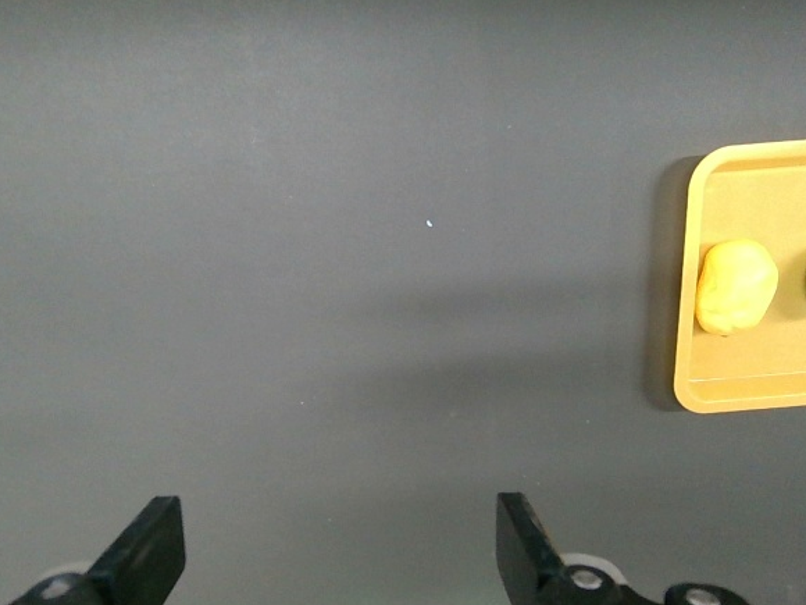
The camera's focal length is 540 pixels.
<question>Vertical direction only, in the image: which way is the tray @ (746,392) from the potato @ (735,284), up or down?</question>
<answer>Down.</answer>
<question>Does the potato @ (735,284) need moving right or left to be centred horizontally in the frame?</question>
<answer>Left.</answer>
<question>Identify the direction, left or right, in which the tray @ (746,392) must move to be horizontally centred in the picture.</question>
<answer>Left.</answer>
